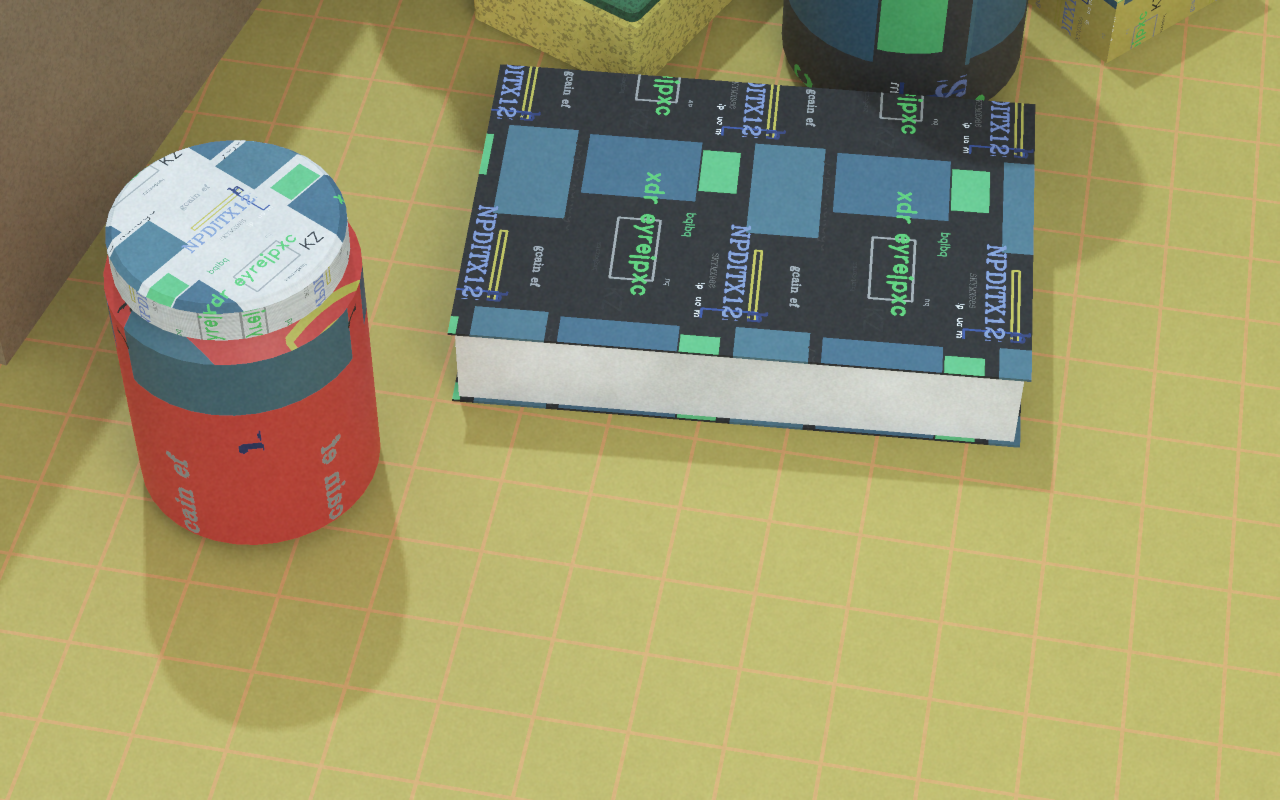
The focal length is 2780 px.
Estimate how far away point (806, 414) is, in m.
0.88
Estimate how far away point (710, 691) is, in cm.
81.5
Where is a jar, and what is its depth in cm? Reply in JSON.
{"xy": [243, 341], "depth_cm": 77.8}
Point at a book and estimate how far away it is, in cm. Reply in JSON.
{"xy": [751, 256], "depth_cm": 88.4}
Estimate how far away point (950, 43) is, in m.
0.94
